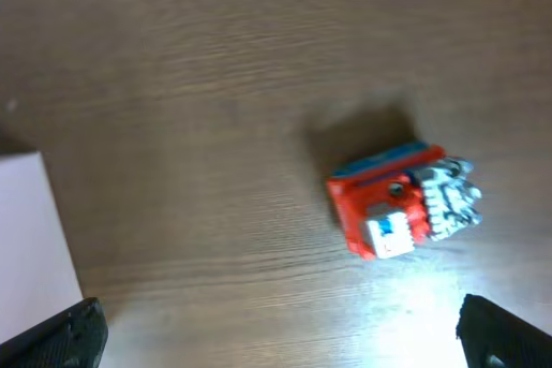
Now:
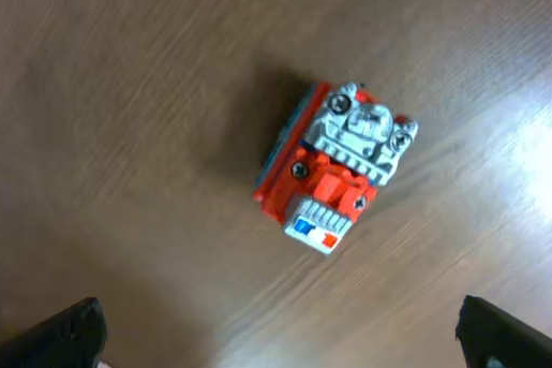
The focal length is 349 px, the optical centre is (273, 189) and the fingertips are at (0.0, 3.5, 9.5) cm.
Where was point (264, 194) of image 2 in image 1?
[347, 187]
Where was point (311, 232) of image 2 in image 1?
[387, 234]
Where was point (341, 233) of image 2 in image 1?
[401, 248]
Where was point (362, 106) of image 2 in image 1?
[465, 182]
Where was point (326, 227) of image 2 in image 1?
[398, 239]
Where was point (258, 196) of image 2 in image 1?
[337, 185]
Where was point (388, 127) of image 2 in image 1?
[466, 206]
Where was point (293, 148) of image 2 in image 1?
[394, 171]
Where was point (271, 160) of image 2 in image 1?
[364, 167]
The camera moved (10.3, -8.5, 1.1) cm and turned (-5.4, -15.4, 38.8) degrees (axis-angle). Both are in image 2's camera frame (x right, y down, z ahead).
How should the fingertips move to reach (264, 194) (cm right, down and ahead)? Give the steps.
Same point in image 1: (347, 187)
Lens distortion: small
With the camera's turn undone = (347, 187) rotated by (5.4, 15.4, -38.8) degrees = (416, 71)
Shift in x = 416 - 264 = 152 px
Pixels from centre = 416 - 273 = 143 px
Depth = (focal length * move right - pixels from centre * move ahead) / shift = (349 * 10.3 - 143 * 1.1) / 152 = (3594.7 - 157.3) / 152 = 3437.4 / 152 = 22.6 cm
Right of the camera = (x - centre x) * depth / focal length = (264 - 273) * 22.6 / 349 = -0.6 cm
Down from the camera = (y - centre y) * depth / focal length = (194 - 189) * 22.6 / 349 = 0.3 cm
Offset = (right, down, depth) - fingertips = (-0.6, 0.3, 22.6) - (0.0, 3.5, 9.5) = (-0.6, -3.2, 13.1) cm
Between the fingers? no
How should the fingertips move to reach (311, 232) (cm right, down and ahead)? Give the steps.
Same point in image 1: (387, 234)
Lens distortion: small
With the camera's turn undone = (387, 234) rotated by (5.4, 15.4, -38.8) degrees = (489, 81)
Shift in x = 489 - 311 = 178 px
Pixels from centre = 489 - 273 = 216 px
Depth = (focal length * move right - pixels from centre * move ahead) / shift = (349 * 10.3 - 216 * 1.1) / 178 = (3594.7 - 237.6) / 178 = 3357.1 / 178 = 18.9 cm
Right of the camera = (x - centre x) * depth / focal length = (311 - 273) * 18.9 / 349 = 2.1 cm
Down from the camera = (y - centre y) * depth / focal length = (232 - 189) * 18.9 / 349 = 2.3 cm
Offset = (right, down, depth) - fingertips = (2.1, 2.3, 18.9) - (0.0, 3.5, 9.5) = (2.1, -1.2, 9.4) cm
Between the fingers? no
